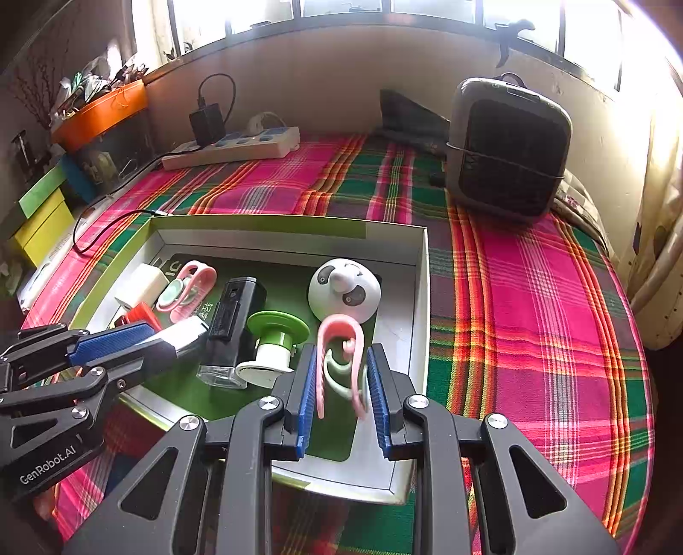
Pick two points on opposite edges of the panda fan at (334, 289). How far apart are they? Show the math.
Real size ≈ 4.2 cm
Endpoints: (309, 287), (380, 294)
Apparent size = √((380 - 309)² + (294 - 287)²) = 71 px
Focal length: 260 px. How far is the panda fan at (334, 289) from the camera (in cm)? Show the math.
Distance from the camera = focal length · real size / apparent size = 260 · 4.2 / 71 = 15.4 cm
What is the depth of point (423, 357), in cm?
10.7
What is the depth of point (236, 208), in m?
0.247
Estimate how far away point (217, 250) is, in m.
0.203
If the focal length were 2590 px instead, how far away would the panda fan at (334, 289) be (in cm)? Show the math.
Distance from the camera = focal length · real size / apparent size = 2590 · 4.2 / 71 = 153.2 cm
